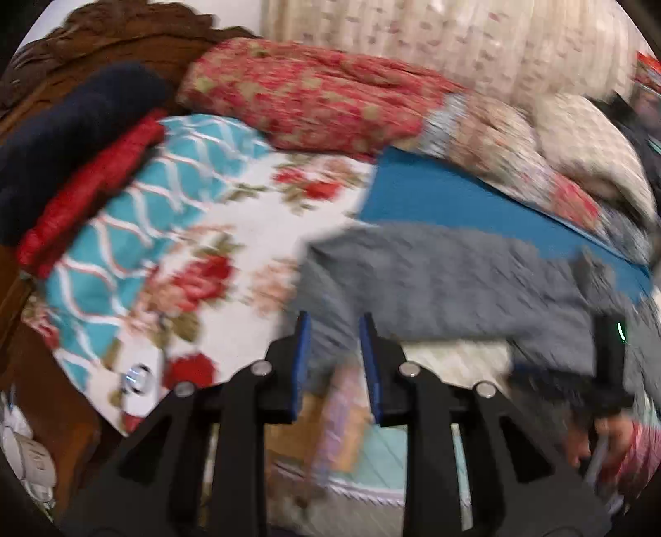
Work out how far point [169, 161] is from the camera's viewpoint. In cm, please. Answer: 39.3
farther from camera: point [468, 239] than point [327, 158]? Reply YES or NO. Answer: NO
Give the depth of point [530, 225] relative to the camera. In cm, please. Answer: 50.4
Along the viewing direction, how far away is point [152, 278], in cm? Answer: 34.2
What's the additional depth of point [494, 272] compared with point [490, 376], in cm? Answer: 6.2
